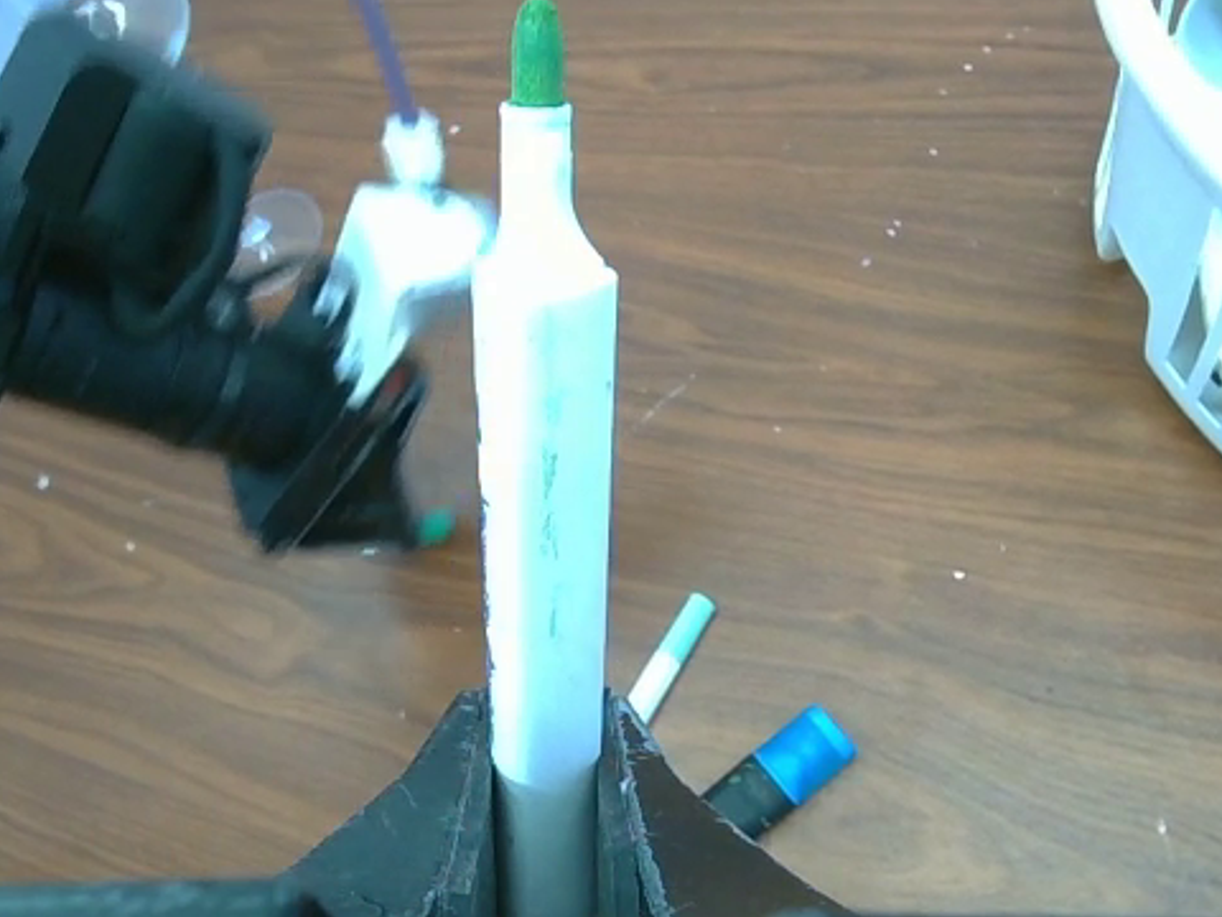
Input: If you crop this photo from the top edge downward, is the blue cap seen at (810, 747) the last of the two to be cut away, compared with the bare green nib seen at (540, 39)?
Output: yes
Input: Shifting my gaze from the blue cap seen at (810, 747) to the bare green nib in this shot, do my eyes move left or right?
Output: left
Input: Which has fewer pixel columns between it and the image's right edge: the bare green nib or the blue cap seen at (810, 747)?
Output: the blue cap
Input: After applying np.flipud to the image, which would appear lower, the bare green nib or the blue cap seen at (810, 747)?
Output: the bare green nib
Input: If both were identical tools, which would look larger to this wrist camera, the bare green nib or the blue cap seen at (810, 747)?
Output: the bare green nib
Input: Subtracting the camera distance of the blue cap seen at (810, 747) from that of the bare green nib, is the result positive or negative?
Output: negative
